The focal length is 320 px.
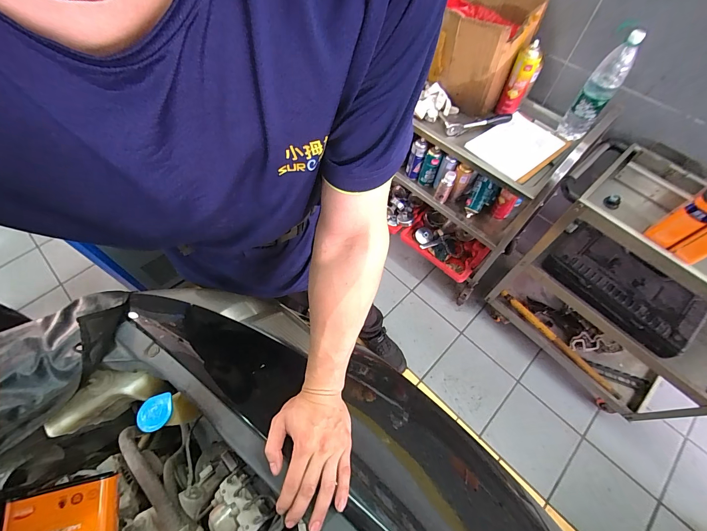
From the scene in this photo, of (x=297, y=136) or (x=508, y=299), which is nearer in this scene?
(x=297, y=136)

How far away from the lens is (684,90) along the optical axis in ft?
3.122

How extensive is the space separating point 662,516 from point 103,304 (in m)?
1.983

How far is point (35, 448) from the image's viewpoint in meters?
0.648

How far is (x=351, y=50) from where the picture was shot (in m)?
0.221

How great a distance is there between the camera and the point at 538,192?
980 mm

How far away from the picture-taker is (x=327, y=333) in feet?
1.441

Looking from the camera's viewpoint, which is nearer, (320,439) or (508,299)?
(320,439)

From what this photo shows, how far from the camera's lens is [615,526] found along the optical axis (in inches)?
47.57

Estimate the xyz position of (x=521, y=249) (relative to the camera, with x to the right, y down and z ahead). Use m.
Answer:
(0.847, -0.082, 1.628)

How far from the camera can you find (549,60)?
1.138 m

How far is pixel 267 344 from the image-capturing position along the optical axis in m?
0.627

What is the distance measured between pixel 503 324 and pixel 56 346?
1.600 metres

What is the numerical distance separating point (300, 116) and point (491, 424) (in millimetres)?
1474

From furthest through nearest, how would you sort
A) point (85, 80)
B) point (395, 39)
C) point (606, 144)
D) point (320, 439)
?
point (606, 144) → point (320, 439) → point (395, 39) → point (85, 80)

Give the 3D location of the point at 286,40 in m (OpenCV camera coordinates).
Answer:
(-0.043, -0.145, 0.209)

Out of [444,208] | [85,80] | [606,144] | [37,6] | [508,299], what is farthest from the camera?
[508,299]

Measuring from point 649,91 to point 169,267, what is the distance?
5.829 ft

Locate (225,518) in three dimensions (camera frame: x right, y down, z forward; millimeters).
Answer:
(-209, 411, 524)

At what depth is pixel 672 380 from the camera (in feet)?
3.302

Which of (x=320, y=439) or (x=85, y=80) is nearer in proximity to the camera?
(x=85, y=80)

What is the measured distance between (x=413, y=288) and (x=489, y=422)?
2.193 ft

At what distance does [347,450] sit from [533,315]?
1288 millimetres
